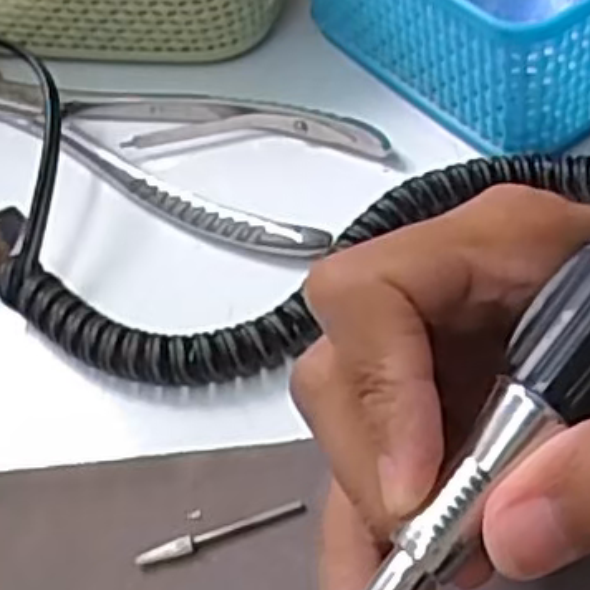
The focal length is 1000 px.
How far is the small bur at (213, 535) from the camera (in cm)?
26.2
